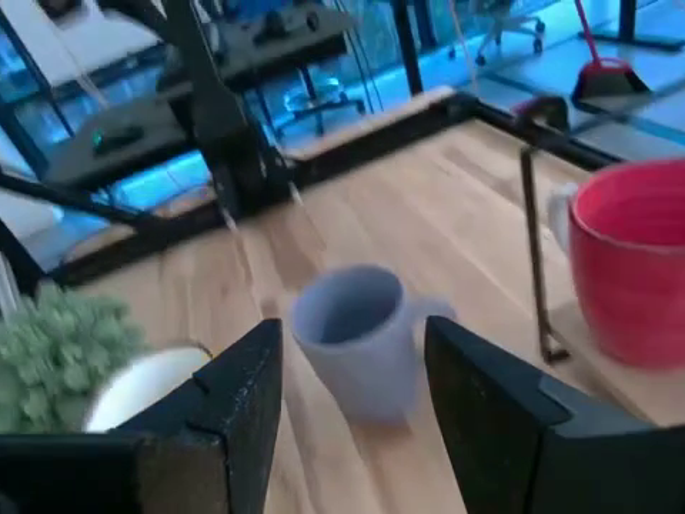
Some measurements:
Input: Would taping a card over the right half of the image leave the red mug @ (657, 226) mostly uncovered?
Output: no
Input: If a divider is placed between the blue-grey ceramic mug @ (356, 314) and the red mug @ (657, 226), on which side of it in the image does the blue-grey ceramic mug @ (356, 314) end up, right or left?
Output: left
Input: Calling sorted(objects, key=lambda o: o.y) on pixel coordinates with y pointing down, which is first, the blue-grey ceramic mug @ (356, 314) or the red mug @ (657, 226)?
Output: the red mug
